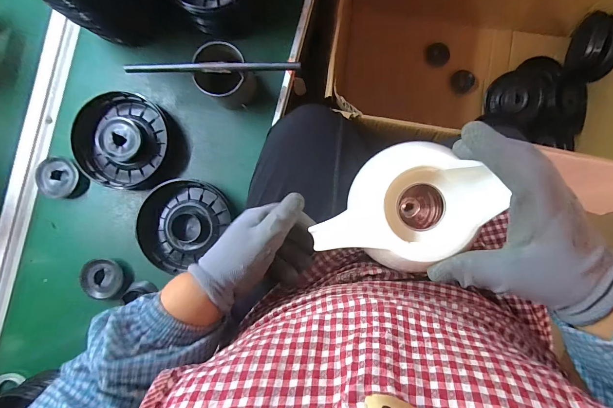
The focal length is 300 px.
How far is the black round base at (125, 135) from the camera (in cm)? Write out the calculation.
Endpoints: (70, 140), (168, 140)
True span ~ 14.6 cm
Span in the image = 168 - 70 = 98 px
Distance = focal length * true span / span in the image = 300 * 14.6 / 98 = 44.7 cm
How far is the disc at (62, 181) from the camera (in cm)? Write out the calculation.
Endpoints: (34, 178), (88, 178)
True span ~ 8.0 cm
Span in the image = 88 - 34 = 54 px
Distance = focal length * true span / span in the image = 300 * 8.0 / 54 = 44.4 cm
